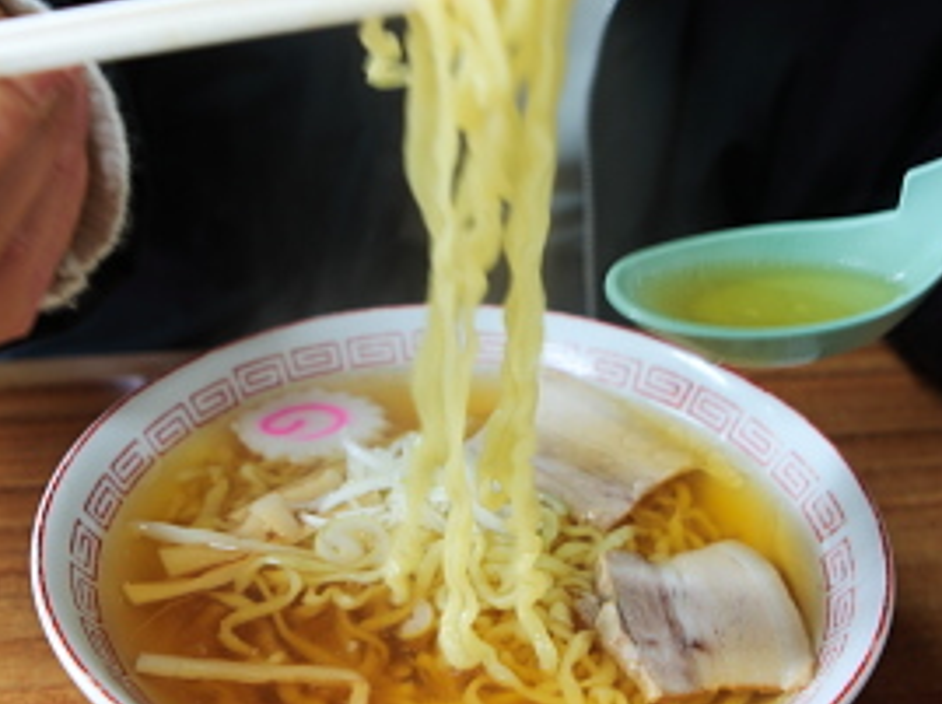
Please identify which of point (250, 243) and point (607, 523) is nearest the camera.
Point (607, 523).
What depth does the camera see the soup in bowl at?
46.0 cm.
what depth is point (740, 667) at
44.4 cm.
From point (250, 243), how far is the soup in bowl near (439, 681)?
24.7 cm.
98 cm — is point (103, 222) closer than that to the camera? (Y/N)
Y.
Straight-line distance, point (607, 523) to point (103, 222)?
16.5 cm.
